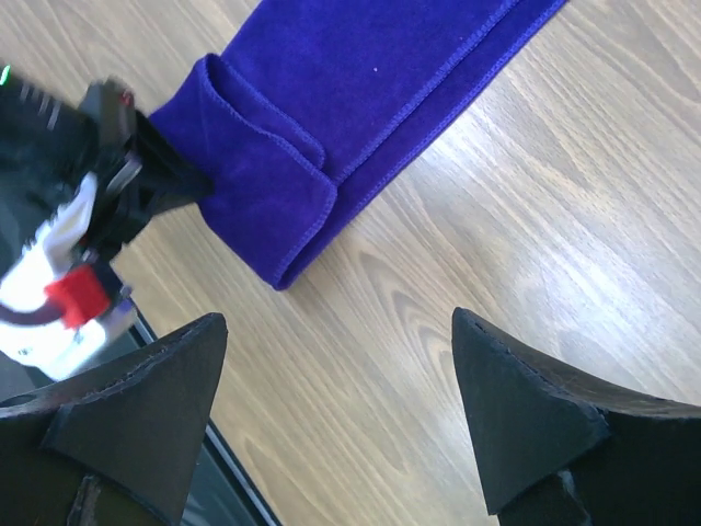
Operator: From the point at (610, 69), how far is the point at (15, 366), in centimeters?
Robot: Close to 54.6 cm.
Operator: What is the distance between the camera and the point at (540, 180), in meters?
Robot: That's 0.266 m.
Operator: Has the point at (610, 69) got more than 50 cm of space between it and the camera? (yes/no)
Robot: No
